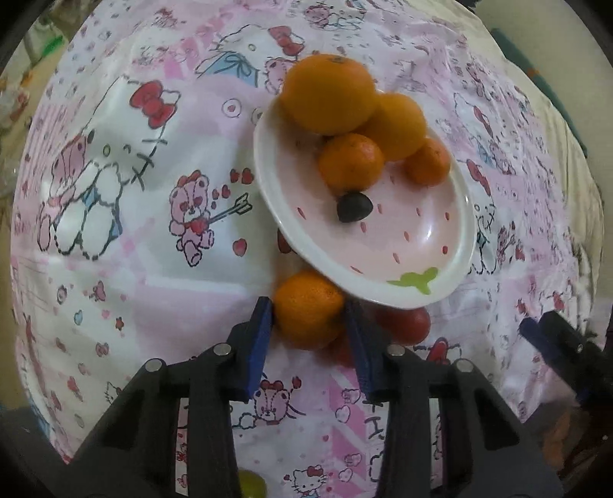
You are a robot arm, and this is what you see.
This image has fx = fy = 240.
Determine whether the dark plum at (354, 207) is narrower than 4.9 cm. Yes or no? Yes.
Identify whichever of the pink plate at (466, 230) and the dark plum at (354, 207) lies farther from the camera. The pink plate.
